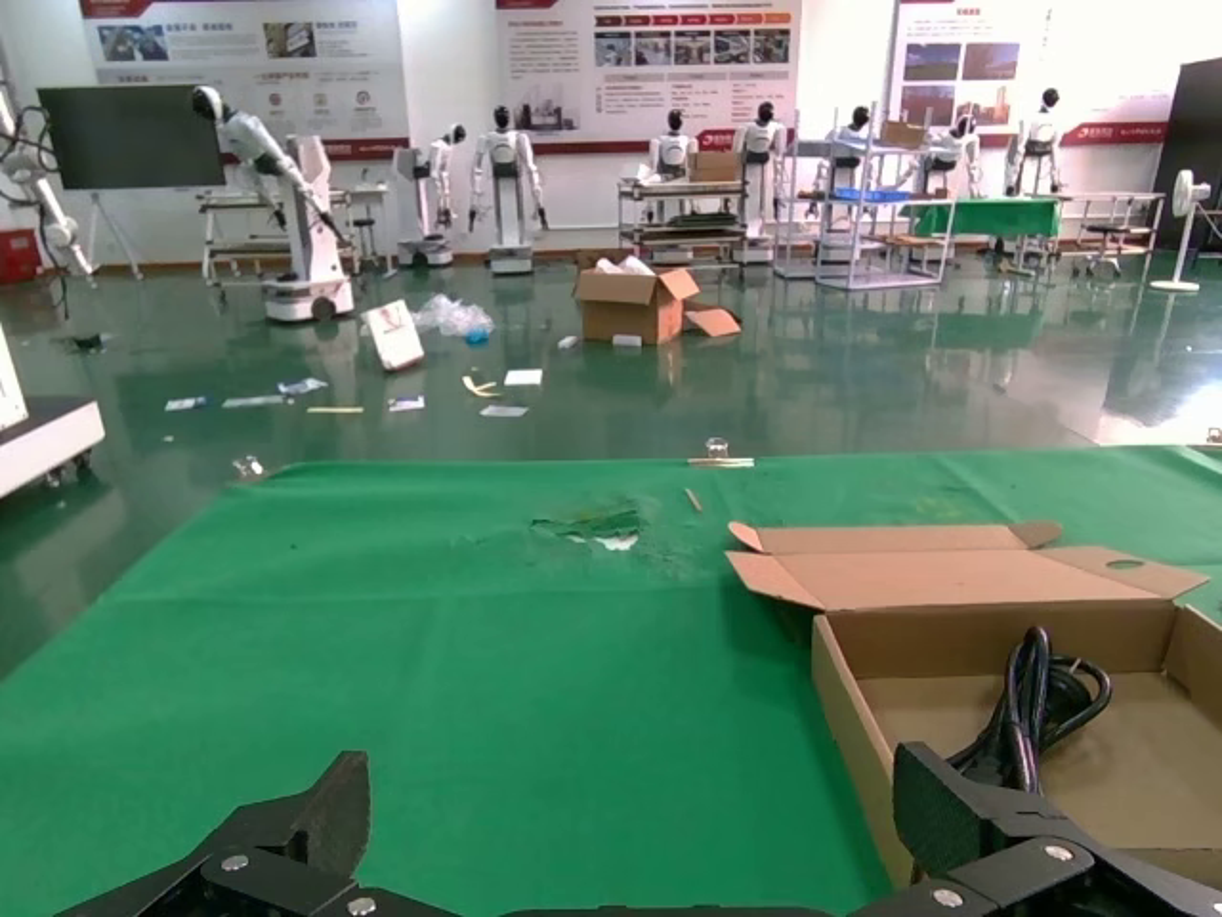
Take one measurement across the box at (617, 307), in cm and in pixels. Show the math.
Actual size ≈ 54.5 cm
Opposite edges: (583, 308), (682, 306)
Apparent size = √((682 - 583)² + (308 - 306)²) = 99 px
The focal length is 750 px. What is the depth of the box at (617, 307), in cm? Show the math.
Depth = focal length · actual size / apparent size = 750 · 54.5 / 99 = 412.9 cm
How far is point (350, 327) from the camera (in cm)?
455.8
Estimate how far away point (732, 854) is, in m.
0.352
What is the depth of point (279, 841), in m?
0.117
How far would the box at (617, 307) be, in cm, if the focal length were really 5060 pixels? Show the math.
Depth = focal length · actual size / apparent size = 5060 · 54.5 / 99 = 2785.6 cm
